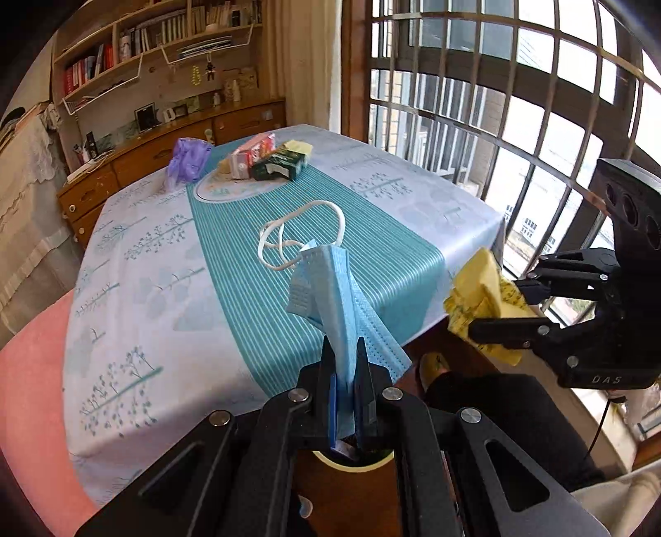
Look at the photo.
The point at <188, 106>: less than 0.6 m from camera? (Y/N)

N

Does the point at <447, 338> fall at a range of less than 1.4 m from the camera? (Y/N)

Y

Report the point-to-point distance between the point at <188, 106> and the point at <480, 295>.

My estimate is 1.734 m.

checking depth order, the point at <198, 187> or the point at <480, 295> nearer the camera?

It looks like the point at <480, 295> is nearer.

What's the depth to the point at <209, 239>?

Maybe 0.294 m.

